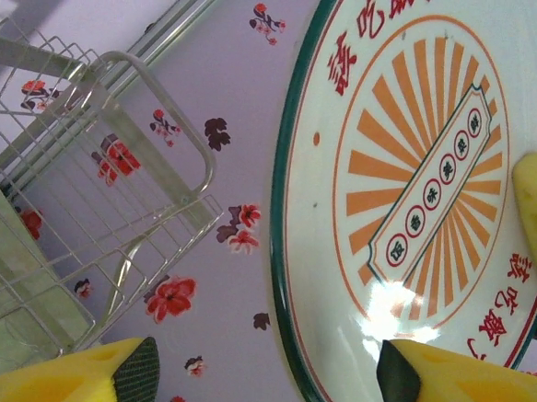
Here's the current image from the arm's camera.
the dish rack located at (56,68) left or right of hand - left
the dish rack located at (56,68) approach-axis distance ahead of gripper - 35.7 cm
